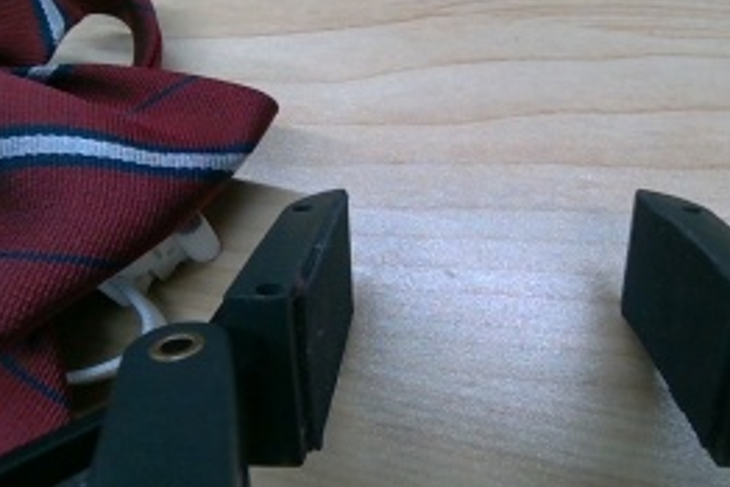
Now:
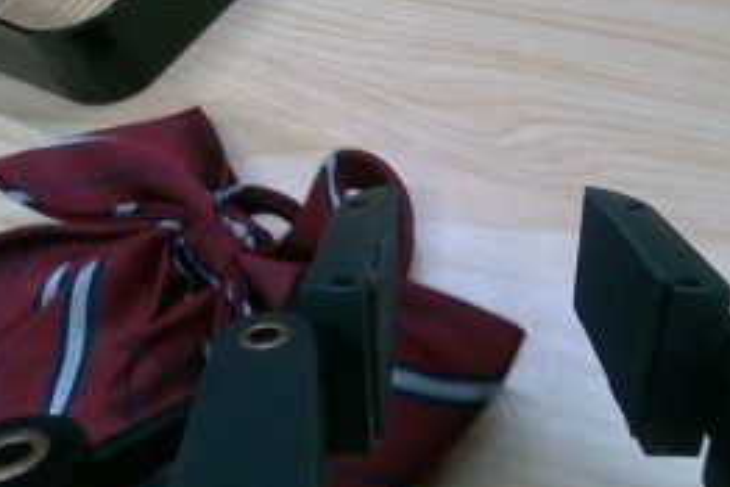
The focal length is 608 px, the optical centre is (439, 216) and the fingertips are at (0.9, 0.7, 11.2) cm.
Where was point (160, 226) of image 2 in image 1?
out of view
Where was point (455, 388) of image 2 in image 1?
[180, 157]
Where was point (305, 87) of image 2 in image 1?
out of view
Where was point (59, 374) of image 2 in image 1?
out of view
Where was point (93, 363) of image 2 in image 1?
out of view
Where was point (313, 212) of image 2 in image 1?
out of view
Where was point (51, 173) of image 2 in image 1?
out of view
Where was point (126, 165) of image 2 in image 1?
out of view
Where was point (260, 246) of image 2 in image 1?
out of view
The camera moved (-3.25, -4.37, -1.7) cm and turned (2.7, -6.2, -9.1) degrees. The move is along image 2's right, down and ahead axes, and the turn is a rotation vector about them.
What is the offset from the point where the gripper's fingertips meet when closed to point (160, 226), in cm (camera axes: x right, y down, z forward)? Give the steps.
Match in image 1: out of view, so can't triangulate
Estimated depth ≈ 13.6 cm
Right of the camera = (x - centre x) * depth / focal length = (160 - 439) * 13.6 / 608 = -6.2 cm
Down from the camera = (y - centre y) * depth / focal length = (226 - 216) * 13.6 / 608 = 0.2 cm
From the fingertips = (right, down, depth) - fingertips = (-6.2, 0.2, 13.6) - (0.9, 0.7, 11.2) = (-7.1, -0.5, 2.4) cm
Between the fingers? no
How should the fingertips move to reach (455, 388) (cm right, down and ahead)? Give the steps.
Match in image 1: (180, 157)
Lens distortion: small
Corrected for the turn = (180, 157) rotated by (-2.7, 6.2, 9.1) degrees = (265, 154)
Disparity in y = 154 - 388 = -234 px
Pixels from centre = 154 - 216 = -62 px
Depth = (focal length * move down - pixels from centre * move ahead) / disparity = (608 * (-4.37) - (-62) * (-1.7)) / (-234) = (-2656.96 - 105.4) / (-234) = -2762.36 / (-234) = 11.8 cm
Right of the camera = (x - centre x) * depth / focal length = (455 - 439) * 11.8 / 608 = 0.3 cm
Down from the camera = (y - centre y) * depth / focal length = (388 - 216) * 11.8 / 608 = 3.3 cm
From the fingertips = (right, down, depth) - fingertips = (0.3, 3.3, 11.8) - (0.9, 0.7, 11.2) = (-0.6, 2.6, 0.6) cm
Between the fingers? no
